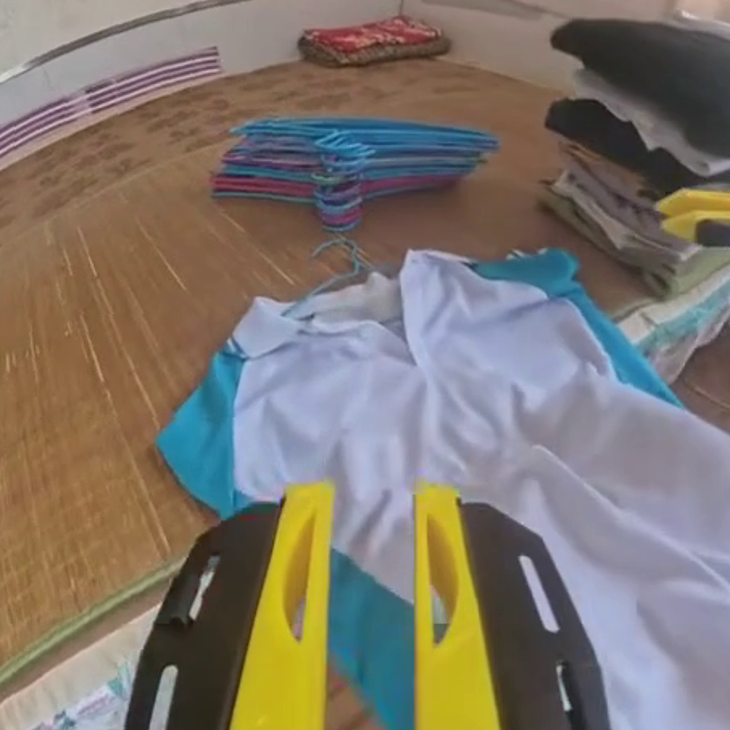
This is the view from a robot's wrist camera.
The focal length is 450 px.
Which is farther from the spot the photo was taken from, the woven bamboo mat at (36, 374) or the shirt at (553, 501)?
the woven bamboo mat
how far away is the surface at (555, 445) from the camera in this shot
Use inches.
~16.1in
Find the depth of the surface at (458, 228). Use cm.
~72.1cm
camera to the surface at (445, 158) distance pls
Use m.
~0.745m
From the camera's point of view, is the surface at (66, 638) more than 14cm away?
yep
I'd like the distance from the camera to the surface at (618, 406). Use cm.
~41.0cm
